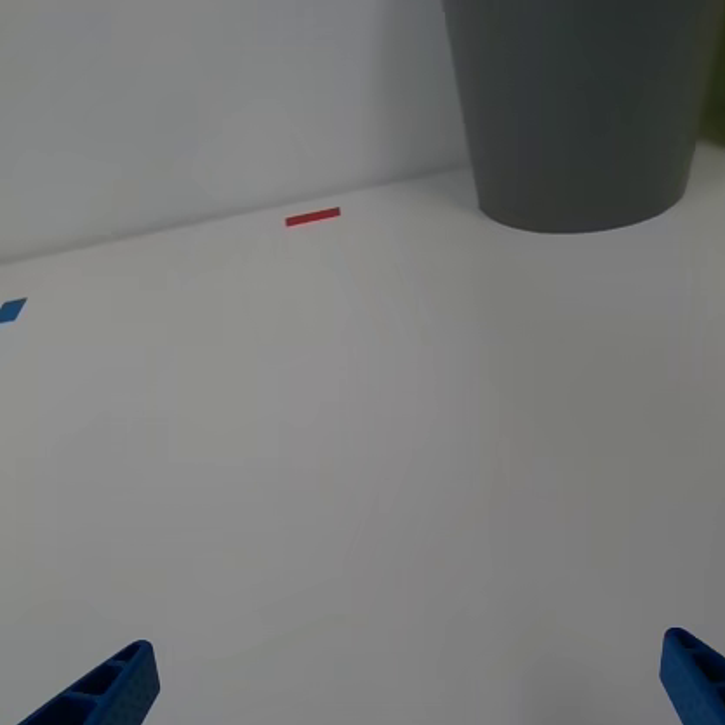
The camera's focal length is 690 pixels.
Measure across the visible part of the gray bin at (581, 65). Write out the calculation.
Physical span ≈ 16.0 cm
Edge pixels: (456, 66), (711, 66)
Span in the image = 711 - 456 = 255 px
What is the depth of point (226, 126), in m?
0.551
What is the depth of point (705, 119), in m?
0.591
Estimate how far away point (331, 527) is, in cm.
29.2
